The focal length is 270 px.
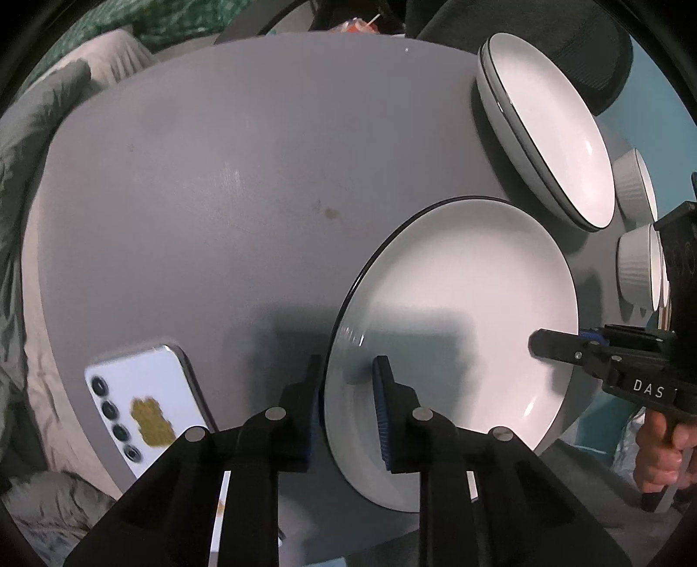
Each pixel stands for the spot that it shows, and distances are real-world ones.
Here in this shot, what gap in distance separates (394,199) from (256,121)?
0.081 meters

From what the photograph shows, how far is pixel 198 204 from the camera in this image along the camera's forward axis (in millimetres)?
104

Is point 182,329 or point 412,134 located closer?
point 182,329

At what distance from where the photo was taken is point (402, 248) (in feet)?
0.354

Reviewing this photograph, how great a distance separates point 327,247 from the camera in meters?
0.120

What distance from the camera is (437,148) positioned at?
0.131 m

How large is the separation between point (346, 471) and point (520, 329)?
0.417ft

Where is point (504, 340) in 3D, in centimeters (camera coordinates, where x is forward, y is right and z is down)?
(14.0, 9.5, 2.7)

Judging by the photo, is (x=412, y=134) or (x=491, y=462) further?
(x=412, y=134)

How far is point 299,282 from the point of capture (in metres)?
0.118

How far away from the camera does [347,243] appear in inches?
4.79

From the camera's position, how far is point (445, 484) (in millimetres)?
48

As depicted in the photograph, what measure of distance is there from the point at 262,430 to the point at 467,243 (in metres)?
0.116

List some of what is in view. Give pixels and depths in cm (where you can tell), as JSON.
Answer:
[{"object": "white phone", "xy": [143, 392], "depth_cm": 9.9}, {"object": "grey duvet", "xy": [26, 130]}, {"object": "grey round table", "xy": [196, 196], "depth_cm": 10.4}, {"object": "office chair", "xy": [536, 26]}]

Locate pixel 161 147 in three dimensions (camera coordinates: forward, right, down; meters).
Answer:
(0.096, -0.094, -0.075)

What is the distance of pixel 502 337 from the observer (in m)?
0.139

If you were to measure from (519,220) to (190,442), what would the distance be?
0.533 feet

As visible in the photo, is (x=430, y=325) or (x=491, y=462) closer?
(x=491, y=462)
